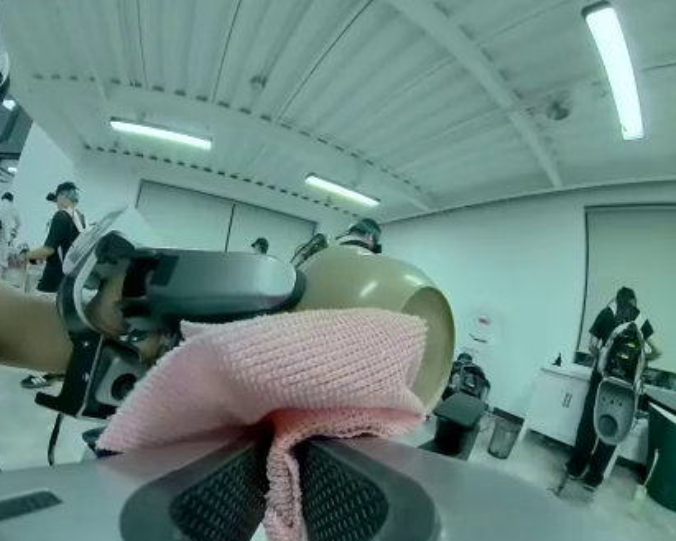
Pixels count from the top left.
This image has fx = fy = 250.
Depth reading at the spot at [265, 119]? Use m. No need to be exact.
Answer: 2.5 m
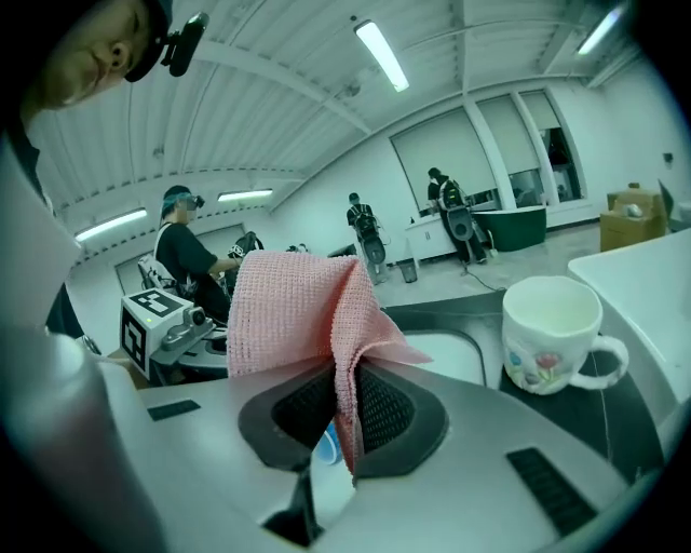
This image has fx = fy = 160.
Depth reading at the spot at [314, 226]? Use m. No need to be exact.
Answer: 4.1 m
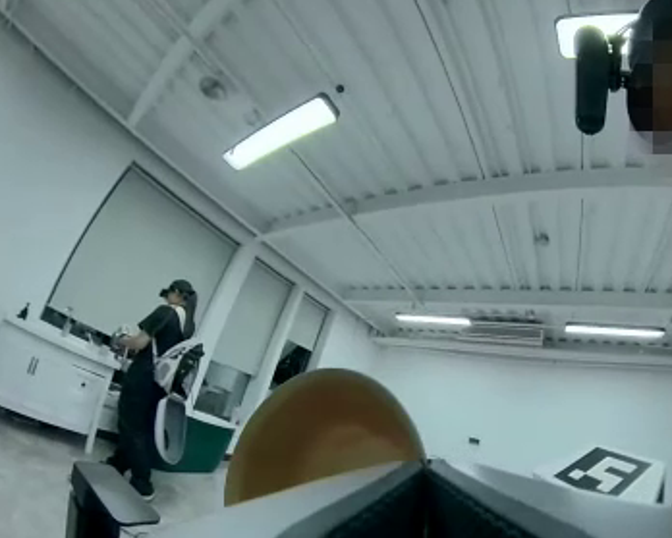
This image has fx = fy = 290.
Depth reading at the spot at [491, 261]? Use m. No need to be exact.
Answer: 2.8 m
